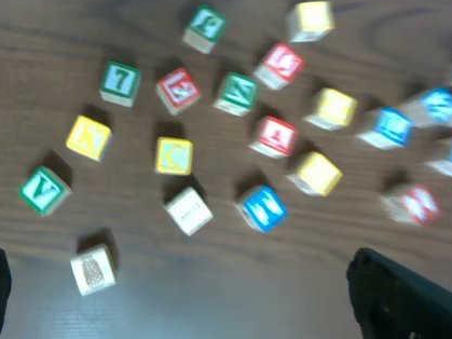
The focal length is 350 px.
1. Tell me the sideways distance I'd have to cover to line up with the green-framed block @ column 45, row 191. Reply in plain English.
Probably 0.111 m left.
2. Verify: TCP axis passes within 0.04 m of the yellow block @ column 175, row 149. Reply YES or NO.
NO
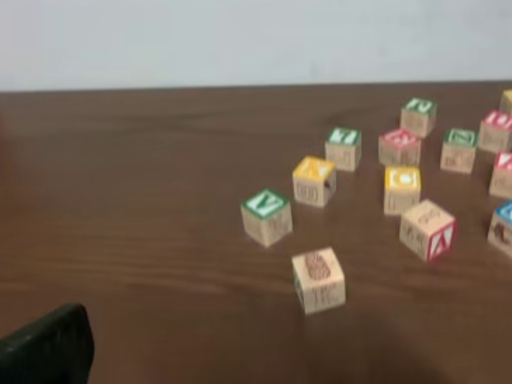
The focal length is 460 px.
3. Tell me the sideways distance I'd have to cover to line up with the pale block @ column 315, row 170. Reply in plain English.
Probably 0.007 m right.
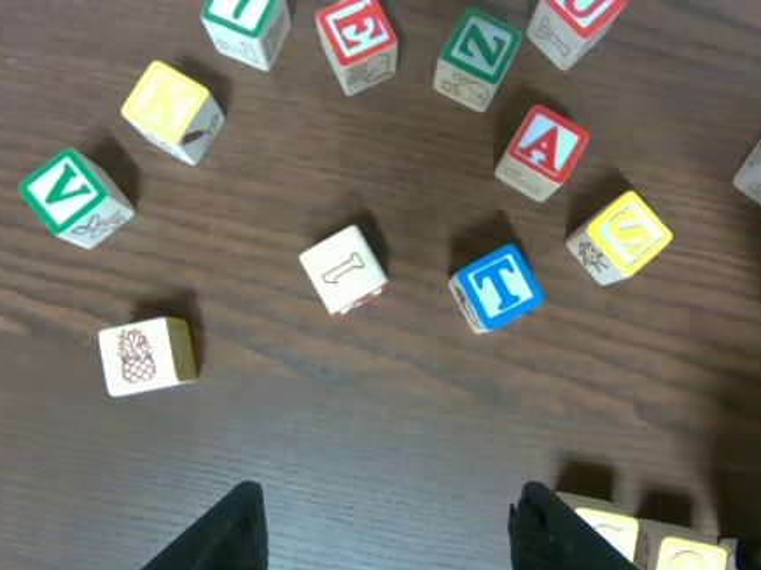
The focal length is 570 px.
4. Tell me the sideways distance I'd have to cover to line up with the yellow block @ column 165, row 102. Reply in plain English.
Probably 0.099 m left.
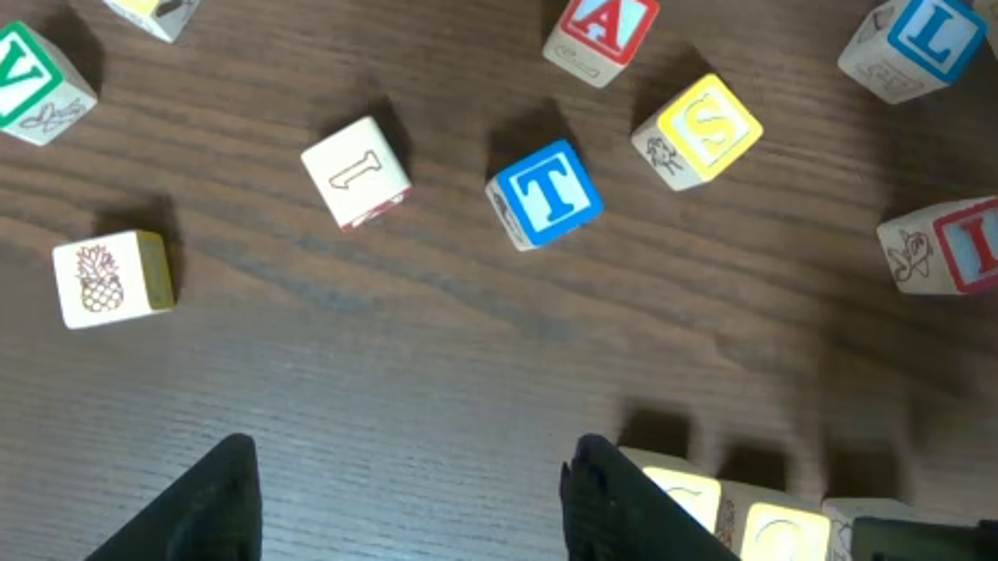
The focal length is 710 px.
5. Tell me the sideways distance I'd have to cover to line up with the pineapple block @ column 111, row 267. Reply in plain English.
Probably 0.104 m left.
